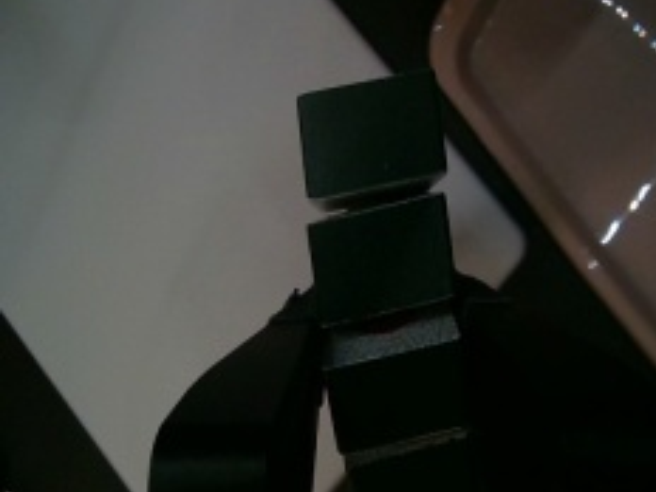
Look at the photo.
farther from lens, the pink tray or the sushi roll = the pink tray
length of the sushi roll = 1.2 inches
